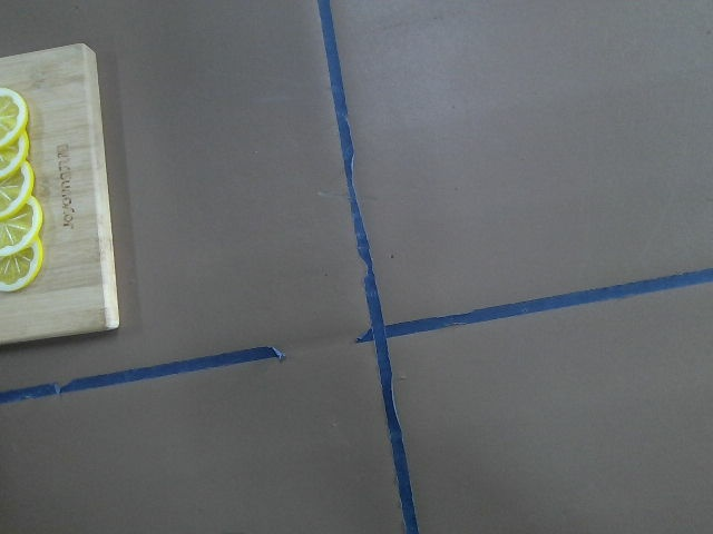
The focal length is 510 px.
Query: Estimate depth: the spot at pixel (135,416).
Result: 41.8 centimetres
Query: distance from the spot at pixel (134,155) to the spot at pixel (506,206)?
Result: 31.1 centimetres
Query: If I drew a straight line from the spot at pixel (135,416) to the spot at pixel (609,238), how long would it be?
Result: 40.2 centimetres
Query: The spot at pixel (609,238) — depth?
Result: 39.7 centimetres
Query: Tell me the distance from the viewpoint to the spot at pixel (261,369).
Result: 41.2 centimetres
